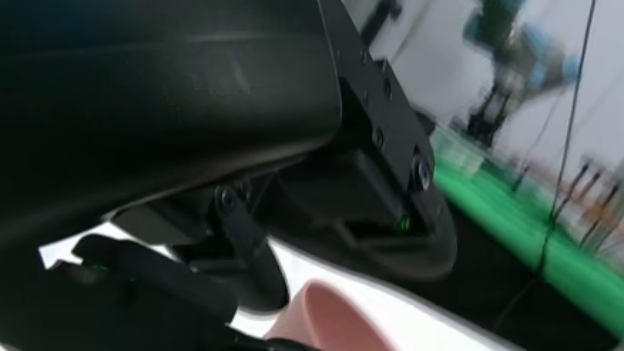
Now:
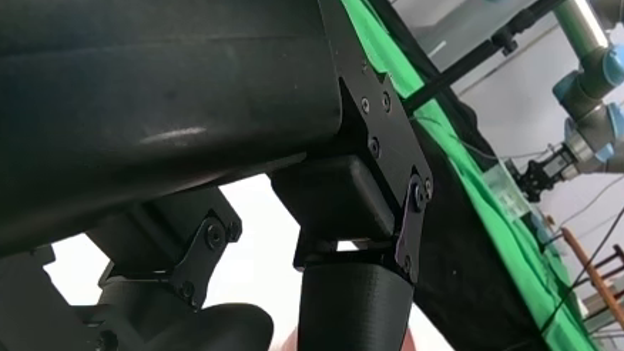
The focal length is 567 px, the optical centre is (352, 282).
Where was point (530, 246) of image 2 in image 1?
[499, 192]
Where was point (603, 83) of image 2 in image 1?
[505, 11]
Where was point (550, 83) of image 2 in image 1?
[459, 30]
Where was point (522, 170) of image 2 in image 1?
[466, 121]
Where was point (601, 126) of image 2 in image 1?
[521, 50]
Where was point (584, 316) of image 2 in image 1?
[582, 235]
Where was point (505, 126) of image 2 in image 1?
[436, 87]
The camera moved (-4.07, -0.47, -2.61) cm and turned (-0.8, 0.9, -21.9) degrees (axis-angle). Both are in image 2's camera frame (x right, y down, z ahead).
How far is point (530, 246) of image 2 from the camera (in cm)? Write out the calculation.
Match in image 1: (499, 192)
Lens distortion: small
Without the rotation = (499, 192) rotated by (0.8, -0.9, 21.9) degrees = (514, 244)
Disparity in x = 514 - 530 = -16 px
Pixels from centre = 514 - 352 = 162 px
Depth = (focal length × move right - pixels from centre × move ahead) / disparity = (567 × (-4.07) - 162 × (-2.61)) / (-16) = (-2307.69 - (-422.82)) / (-16) = -1884.87 / (-16) = 117.8 cm
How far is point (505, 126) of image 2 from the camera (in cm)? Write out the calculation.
Match in image 1: (436, 87)
Lens distortion: small
Without the rotation = (436, 87) rotated by (0.8, -0.9, 21.9) degrees = (496, 123)
Disparity in x = 496 - 505 = -9 px, too small to triangulate
Estimated depth ≈ 211.2 cm
